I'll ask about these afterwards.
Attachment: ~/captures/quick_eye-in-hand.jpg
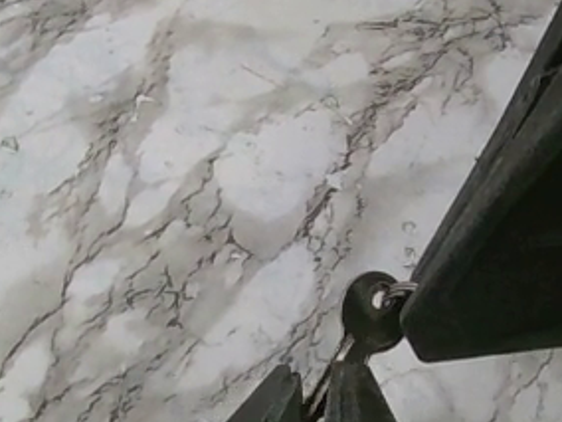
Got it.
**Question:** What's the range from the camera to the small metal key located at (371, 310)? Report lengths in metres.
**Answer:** 0.148 metres

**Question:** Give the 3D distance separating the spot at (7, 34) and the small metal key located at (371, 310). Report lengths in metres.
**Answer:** 0.273 metres

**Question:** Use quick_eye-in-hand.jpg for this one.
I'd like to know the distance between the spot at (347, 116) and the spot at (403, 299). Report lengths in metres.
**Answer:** 0.213 metres

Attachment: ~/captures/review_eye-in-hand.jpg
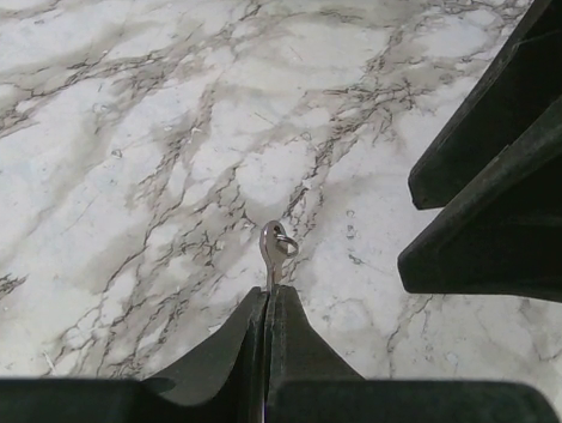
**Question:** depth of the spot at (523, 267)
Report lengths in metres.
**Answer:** 0.112 metres

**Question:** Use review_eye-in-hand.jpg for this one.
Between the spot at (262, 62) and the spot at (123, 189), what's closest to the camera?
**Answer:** The spot at (123, 189)

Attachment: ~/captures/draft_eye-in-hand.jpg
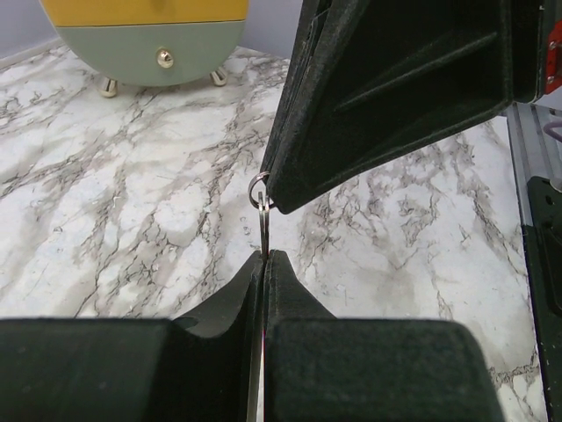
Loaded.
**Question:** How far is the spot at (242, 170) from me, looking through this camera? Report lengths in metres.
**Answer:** 0.386 metres

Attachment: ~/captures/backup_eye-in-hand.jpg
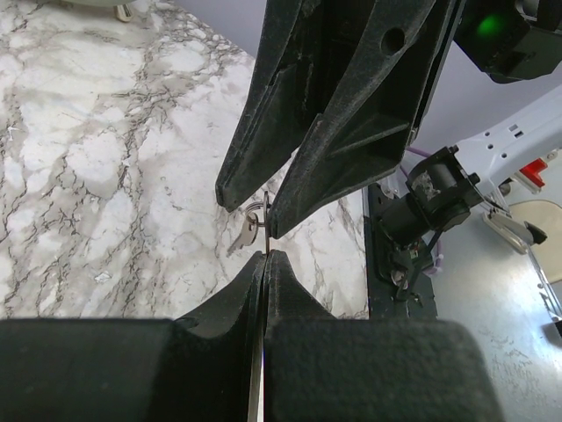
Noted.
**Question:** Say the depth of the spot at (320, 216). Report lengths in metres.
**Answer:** 0.459 metres

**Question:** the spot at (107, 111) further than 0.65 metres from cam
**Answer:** No

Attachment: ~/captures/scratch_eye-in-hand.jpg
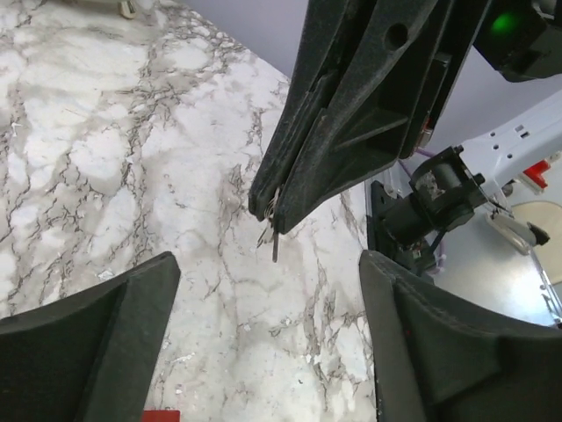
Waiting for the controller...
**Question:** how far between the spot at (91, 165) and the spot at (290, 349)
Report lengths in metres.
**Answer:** 0.245 metres

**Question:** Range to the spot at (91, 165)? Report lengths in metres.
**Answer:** 0.304 metres

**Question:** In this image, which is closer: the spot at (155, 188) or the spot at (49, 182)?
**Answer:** The spot at (49, 182)

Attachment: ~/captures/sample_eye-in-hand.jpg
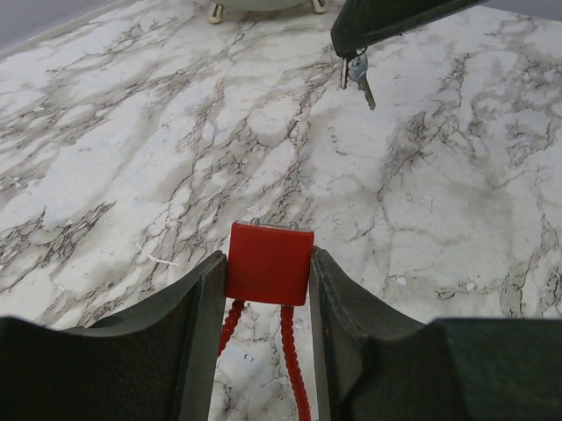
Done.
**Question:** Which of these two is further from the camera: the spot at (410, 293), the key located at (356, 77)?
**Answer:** The spot at (410, 293)

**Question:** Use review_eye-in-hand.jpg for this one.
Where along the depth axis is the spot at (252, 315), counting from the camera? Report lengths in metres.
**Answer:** 0.113 metres

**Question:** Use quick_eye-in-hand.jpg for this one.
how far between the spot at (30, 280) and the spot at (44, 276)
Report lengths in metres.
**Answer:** 0.005 metres

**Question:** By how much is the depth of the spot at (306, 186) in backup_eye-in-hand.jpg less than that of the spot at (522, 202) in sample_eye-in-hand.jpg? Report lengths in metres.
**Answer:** 0.143 metres

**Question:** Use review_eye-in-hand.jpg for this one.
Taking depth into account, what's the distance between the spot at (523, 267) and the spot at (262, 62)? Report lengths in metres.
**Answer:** 0.323 metres

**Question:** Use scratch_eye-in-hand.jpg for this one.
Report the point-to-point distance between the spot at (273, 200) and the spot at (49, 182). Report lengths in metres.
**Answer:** 0.235 metres

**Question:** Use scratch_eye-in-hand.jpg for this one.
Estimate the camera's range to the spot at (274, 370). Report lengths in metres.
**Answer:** 0.295 metres

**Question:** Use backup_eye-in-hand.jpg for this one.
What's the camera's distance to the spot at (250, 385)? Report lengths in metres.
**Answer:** 0.070 metres

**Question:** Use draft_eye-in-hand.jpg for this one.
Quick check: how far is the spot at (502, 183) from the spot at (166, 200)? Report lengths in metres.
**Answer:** 0.394 metres

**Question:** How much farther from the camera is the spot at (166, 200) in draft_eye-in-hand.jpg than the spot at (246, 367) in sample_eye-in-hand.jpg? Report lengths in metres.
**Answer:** 0.141 metres

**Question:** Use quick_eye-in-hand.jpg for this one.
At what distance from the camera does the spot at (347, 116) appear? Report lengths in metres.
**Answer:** 0.352 metres

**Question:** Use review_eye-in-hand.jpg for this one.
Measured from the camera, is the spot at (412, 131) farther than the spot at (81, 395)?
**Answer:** Yes

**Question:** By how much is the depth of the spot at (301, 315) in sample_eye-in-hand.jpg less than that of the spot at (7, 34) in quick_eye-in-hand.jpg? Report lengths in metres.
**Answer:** 0.143 metres

